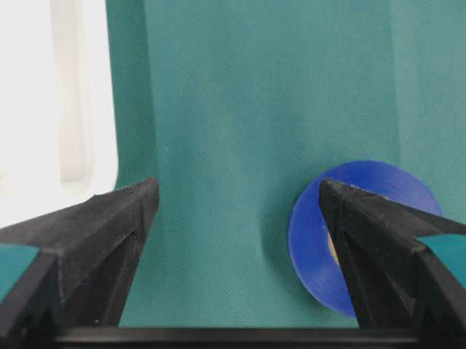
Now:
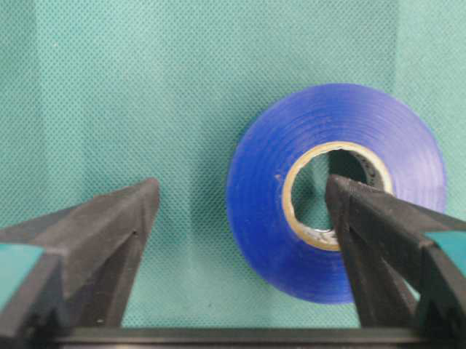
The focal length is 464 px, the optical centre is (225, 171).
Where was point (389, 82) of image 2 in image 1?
[396, 158]
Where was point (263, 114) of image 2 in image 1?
[309, 184]
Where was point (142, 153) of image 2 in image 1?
[226, 217]
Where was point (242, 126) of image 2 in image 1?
[295, 195]
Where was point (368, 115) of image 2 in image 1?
[382, 181]
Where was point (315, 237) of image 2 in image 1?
hidden
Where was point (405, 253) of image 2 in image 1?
on the gripper
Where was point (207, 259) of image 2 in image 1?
[276, 293]
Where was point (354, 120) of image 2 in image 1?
[373, 185]
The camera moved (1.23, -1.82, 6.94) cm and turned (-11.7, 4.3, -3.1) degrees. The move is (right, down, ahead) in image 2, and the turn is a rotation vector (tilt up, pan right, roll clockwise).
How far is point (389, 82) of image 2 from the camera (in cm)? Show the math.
In image 1: (396, 158)
Lens distortion: small
With the camera's turn undone = (396, 158) rotated by (11.7, -4.3, 3.1) degrees = (364, 71)
Shift in x = 364 - 389 = -25 px
Pixels from centre = 364 - 225 = 139 px
Depth = (focal length · move right - pixels from centre · move ahead) / shift = (464 · 1.23 - 139 · 6.94) / (-25) = (570.72 - 964.66) / (-25) = -393.94 / (-25) = 15.8 cm
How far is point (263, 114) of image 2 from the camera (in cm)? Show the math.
In image 1: (309, 184)
Lens distortion: small
With the camera's turn undone = (309, 184) rotated by (11.7, -4.3, 3.1) degrees = (276, 92)
Shift in y = 92 - 114 = -22 px
Pixels from centre = 92 - 171 = -79 px
Depth = (focal length · move down - pixels from centre · move ahead) / shift = (464 · (-1.82) - (-79) · 6.94) / (-22) = (-844.48 - (-548.26)) / (-22) = -296.22 / (-22) = 13.5 cm
